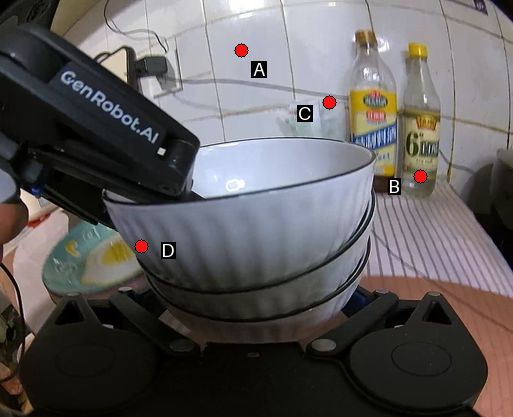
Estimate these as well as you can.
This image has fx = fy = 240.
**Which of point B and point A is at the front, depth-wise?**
Pretty sure it's point B.

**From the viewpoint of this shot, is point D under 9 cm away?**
Yes.

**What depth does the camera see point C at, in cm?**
Around 35.9 cm.

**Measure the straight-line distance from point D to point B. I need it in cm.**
Somewhere around 38.7 cm.

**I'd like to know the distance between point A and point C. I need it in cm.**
Approximately 19.0 cm.

